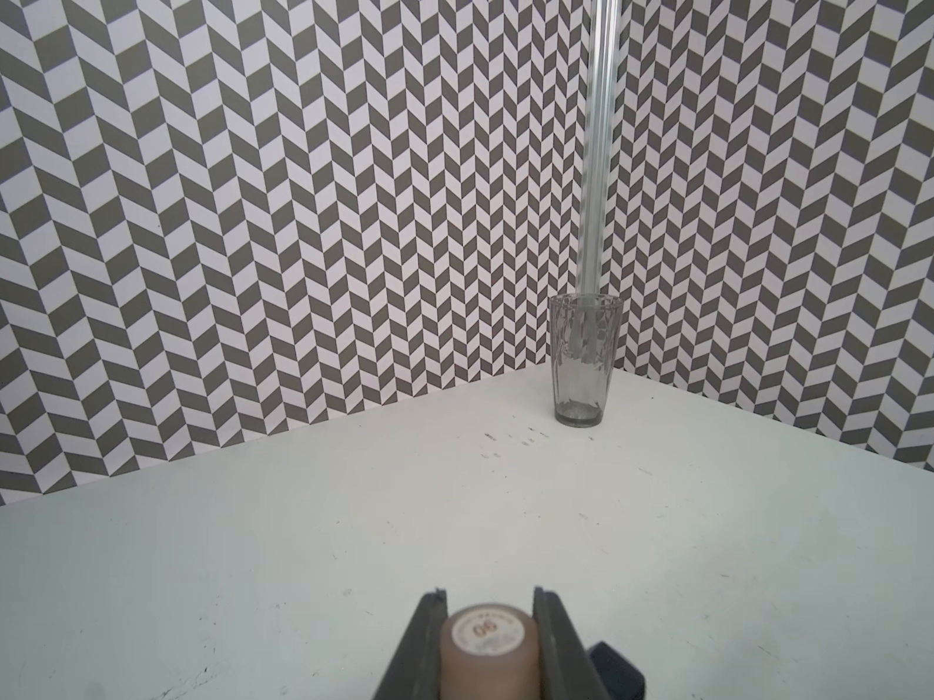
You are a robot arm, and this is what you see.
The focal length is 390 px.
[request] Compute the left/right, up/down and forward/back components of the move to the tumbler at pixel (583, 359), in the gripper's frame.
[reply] 120 mm to the right / 93 mm down / 337 mm forward.
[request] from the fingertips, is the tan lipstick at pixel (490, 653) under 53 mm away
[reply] Yes.
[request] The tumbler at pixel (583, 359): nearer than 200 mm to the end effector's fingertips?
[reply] No.
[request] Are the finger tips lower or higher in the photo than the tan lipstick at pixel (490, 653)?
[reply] Higher.
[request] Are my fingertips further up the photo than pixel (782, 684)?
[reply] Yes.
